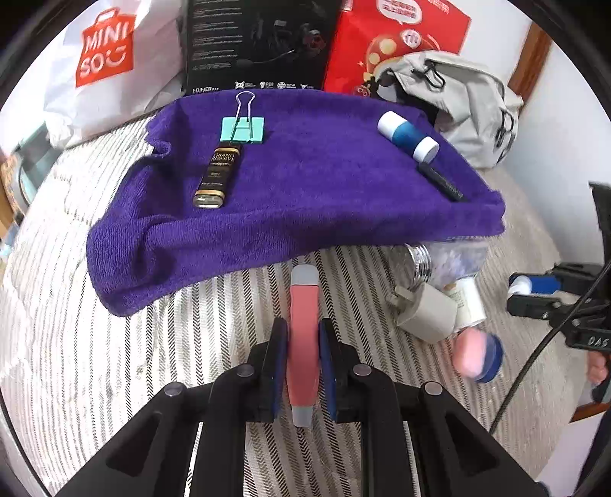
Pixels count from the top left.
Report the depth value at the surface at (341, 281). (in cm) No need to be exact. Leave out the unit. 15
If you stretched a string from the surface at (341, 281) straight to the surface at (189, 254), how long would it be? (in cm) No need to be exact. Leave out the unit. 9
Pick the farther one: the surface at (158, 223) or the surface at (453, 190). surface at (453, 190)
